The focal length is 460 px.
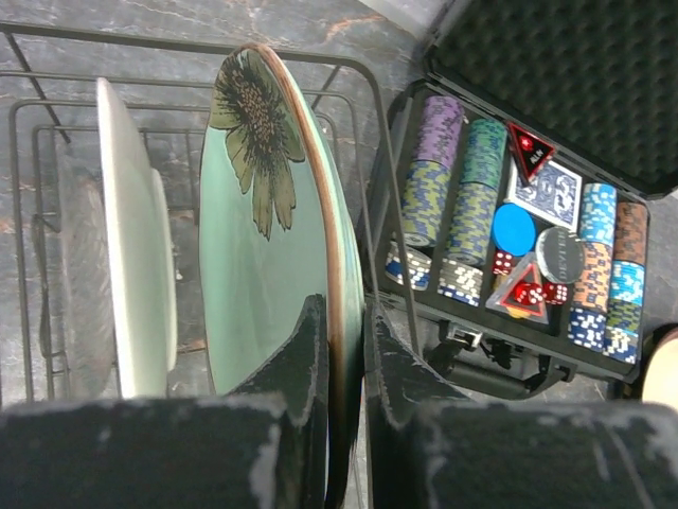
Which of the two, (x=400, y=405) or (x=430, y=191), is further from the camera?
(x=430, y=191)

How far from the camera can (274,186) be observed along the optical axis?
0.173 meters

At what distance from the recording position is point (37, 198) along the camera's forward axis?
0.341 m

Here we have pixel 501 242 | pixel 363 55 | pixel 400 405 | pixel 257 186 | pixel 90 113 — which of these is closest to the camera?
pixel 400 405

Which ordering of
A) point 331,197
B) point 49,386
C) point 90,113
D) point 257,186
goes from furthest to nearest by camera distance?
point 90,113, point 49,386, point 257,186, point 331,197

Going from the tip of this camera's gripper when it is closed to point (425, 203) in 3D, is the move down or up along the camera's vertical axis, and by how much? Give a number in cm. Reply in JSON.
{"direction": "up", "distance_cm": 6.2}

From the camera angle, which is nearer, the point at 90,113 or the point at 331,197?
the point at 331,197

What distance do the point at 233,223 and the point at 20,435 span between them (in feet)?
0.601

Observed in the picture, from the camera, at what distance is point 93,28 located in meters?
0.373

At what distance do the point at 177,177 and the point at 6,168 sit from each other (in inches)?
4.52

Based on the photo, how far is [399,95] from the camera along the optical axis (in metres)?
0.430

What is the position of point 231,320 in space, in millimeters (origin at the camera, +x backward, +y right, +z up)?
(-227, -53, -32)

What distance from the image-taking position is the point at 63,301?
338mm

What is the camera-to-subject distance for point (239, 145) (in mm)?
193

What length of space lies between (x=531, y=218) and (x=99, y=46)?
403 millimetres

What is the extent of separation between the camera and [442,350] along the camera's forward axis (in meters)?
0.403

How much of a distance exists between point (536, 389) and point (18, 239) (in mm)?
460

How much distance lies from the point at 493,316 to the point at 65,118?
15.15 inches

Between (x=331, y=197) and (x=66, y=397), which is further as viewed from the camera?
(x=66, y=397)

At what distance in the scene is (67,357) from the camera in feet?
1.098

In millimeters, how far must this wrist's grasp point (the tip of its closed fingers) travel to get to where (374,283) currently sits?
197

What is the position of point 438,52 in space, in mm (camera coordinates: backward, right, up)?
(-416, 91, 186)

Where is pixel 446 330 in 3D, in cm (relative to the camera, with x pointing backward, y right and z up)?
(-39.0, 9.3, -6.5)

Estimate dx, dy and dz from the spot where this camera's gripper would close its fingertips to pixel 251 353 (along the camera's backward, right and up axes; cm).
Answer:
(-6.4, -4.5, -2.7)

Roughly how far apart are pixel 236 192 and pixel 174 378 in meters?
0.208

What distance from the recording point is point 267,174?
0.582 ft

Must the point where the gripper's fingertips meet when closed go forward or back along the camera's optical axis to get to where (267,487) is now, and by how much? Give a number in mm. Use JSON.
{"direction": "back", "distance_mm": 116}
